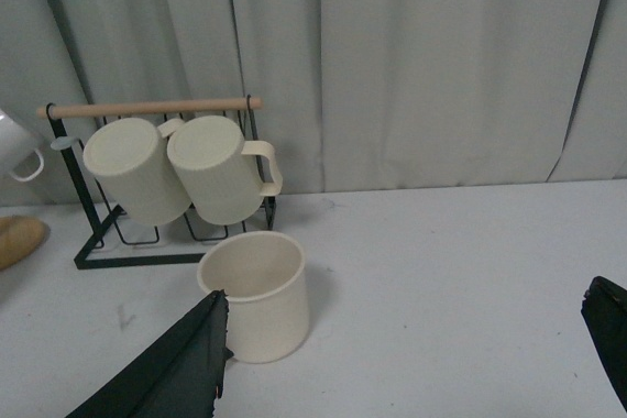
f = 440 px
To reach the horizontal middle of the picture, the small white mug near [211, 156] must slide right.
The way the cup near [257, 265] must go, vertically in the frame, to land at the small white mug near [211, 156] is up.
